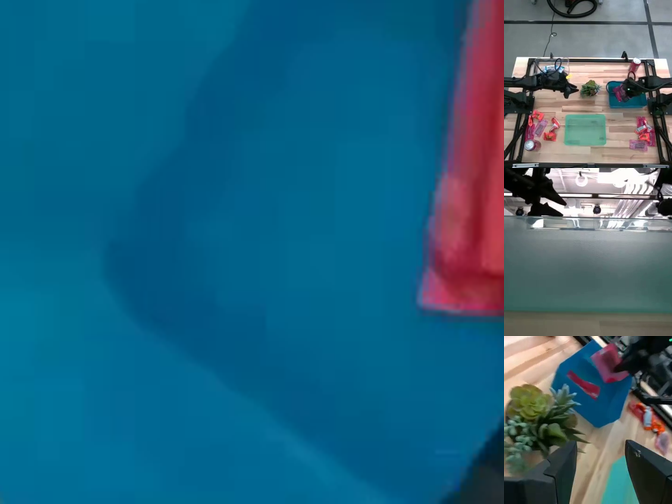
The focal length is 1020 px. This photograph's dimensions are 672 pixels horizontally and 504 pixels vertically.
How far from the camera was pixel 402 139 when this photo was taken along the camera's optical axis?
0.701 ft

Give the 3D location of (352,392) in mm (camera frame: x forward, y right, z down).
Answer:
(221, 22, 30)

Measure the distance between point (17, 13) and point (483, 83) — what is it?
0.263 ft

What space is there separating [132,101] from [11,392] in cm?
6.0

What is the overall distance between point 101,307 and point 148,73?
0.167ft

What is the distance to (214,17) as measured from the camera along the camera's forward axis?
216mm

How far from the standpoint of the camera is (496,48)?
0.188 m

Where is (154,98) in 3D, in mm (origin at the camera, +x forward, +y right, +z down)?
(220, -18, -31)

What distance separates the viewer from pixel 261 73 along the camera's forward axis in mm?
222

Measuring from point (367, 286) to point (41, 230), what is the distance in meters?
0.064

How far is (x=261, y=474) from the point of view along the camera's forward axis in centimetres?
20.6

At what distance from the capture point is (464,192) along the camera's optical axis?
196 millimetres

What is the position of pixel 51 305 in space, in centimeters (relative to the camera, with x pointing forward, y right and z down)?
(22.0, -3.7, 1.0)

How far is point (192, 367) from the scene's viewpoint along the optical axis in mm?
226

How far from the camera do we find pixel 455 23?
20.7 centimetres

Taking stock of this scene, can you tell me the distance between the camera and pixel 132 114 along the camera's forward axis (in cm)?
21.7
